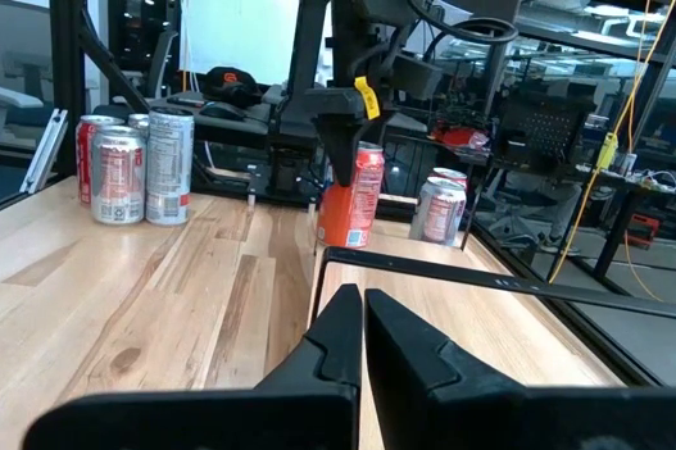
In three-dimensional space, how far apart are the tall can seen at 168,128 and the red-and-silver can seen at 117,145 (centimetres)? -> Approximately 6.5 cm.
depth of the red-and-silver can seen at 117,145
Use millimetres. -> Approximately 514 mm.
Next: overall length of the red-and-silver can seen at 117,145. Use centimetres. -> Approximately 12.6 cm.
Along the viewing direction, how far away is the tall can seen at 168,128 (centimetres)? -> Approximately 52.8 cm.
